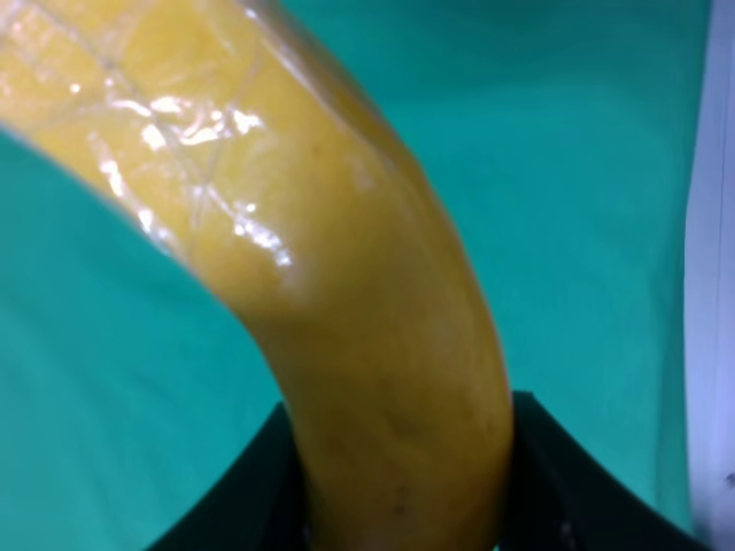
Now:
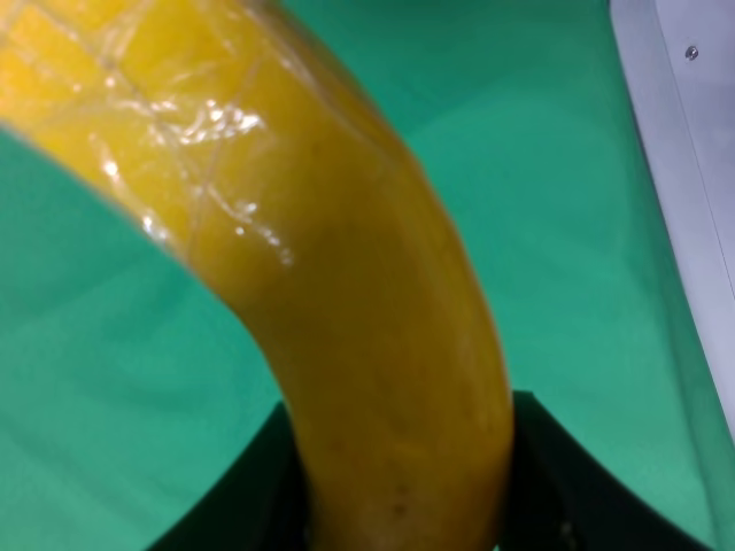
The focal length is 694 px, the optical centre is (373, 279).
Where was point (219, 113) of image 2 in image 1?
moved
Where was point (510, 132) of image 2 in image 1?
[582, 128]
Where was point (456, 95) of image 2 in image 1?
[542, 75]
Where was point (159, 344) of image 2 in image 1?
hidden
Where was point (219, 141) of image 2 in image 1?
moved
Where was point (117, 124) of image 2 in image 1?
moved
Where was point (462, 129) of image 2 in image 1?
[537, 110]
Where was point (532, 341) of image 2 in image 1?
[537, 337]
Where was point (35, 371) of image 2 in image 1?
[36, 219]
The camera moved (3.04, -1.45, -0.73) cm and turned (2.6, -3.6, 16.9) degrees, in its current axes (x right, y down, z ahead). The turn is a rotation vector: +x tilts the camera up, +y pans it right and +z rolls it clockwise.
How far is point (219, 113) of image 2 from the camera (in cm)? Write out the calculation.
Same point in image 1: it moved, so can't triangulate
Depth ~ 8.0 cm
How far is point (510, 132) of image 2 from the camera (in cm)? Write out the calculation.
Same point in image 1: (582, 128)
Lens distortion: small
Without the rotation = (582, 128) rotated by (-2.6, 3.6, -16.9) degrees = (578, 97)
Disparity in x = 578 - 510 = 68 px
Pixels from centre = 578 - 373 = 205 px
Depth = (focal length * move right - pixels from centre * move ahead) / disparity = (694 * 3.04 - 205 * (-0.73)) / 68 = (2109.76 - (-149.65)) / 68 = 2259.41 / 68 = 33.2 cm
